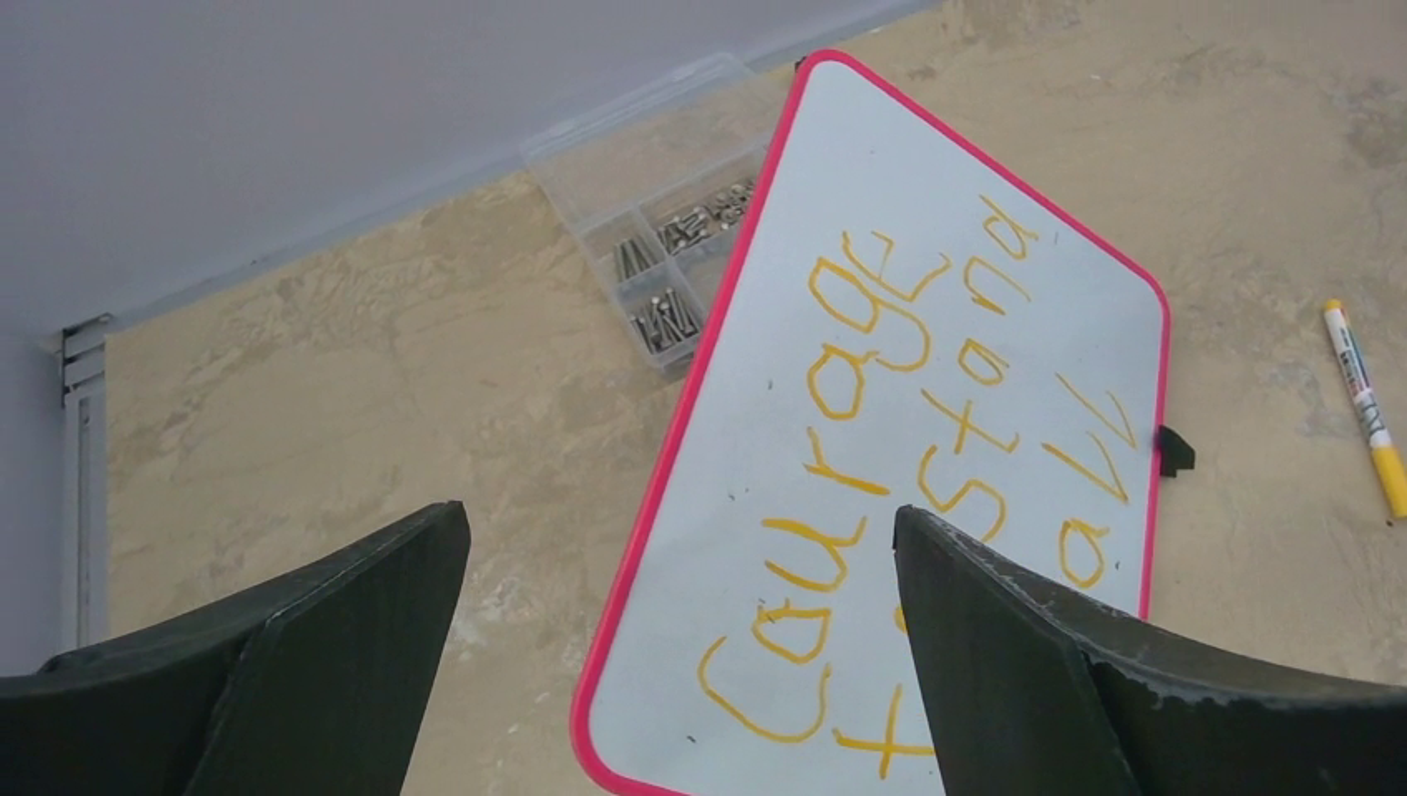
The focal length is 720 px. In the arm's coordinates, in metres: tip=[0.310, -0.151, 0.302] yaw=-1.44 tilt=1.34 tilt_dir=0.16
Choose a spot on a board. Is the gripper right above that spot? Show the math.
Board: at (929, 372)
Spot straight below the gripper: (741, 641)
Gap right in the picture ≈ 0.090 m
Gap up in the picture ≈ 0.126 m
Picture right, in the arm's axes = (cos(yaw), sin(yaw)) = (cos(-1.44), sin(-1.44)) = (0.130, -0.991)
Picture up, in the arm's axes = (-sin(yaw), cos(yaw)) = (0.991, 0.130)
Move = gap right · picture right + gap up · picture up = 0.090 · (0.130, -0.991) + 0.126 · (0.991, 0.130) = (0.137, -0.073) m
New position = tip + move = (0.310, -0.151) + (0.137, -0.073) = (0.447, -0.224) m
Distance to move = √(0.137² + (-0.073)²) = 0.155 m
Lined up (within 0.02 m)? 0.155 ≥ 0.02, so no
